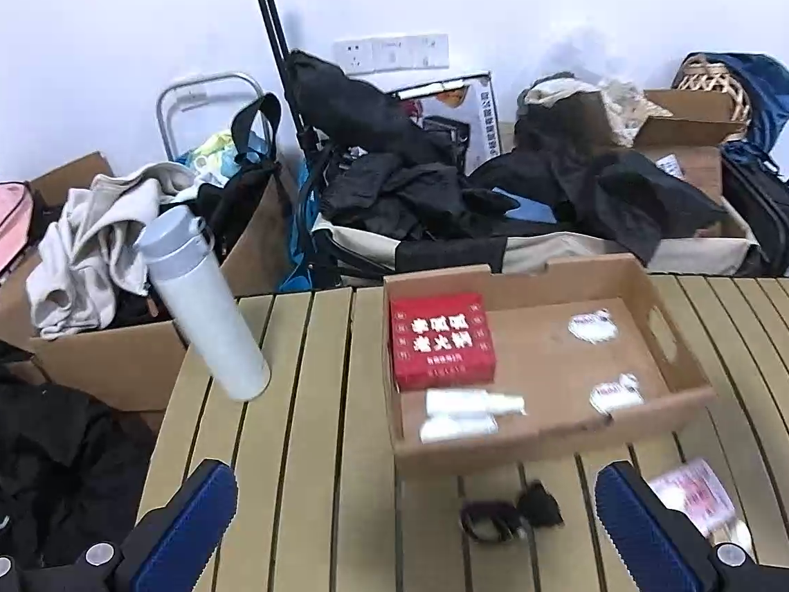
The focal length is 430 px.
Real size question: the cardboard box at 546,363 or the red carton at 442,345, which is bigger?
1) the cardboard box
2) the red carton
1)
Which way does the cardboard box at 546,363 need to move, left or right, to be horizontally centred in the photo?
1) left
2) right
1)
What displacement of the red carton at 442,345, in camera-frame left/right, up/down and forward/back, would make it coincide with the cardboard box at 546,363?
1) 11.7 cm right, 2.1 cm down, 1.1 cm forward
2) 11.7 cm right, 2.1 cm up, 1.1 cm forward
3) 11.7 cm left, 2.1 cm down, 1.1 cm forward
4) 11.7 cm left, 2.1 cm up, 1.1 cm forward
1)
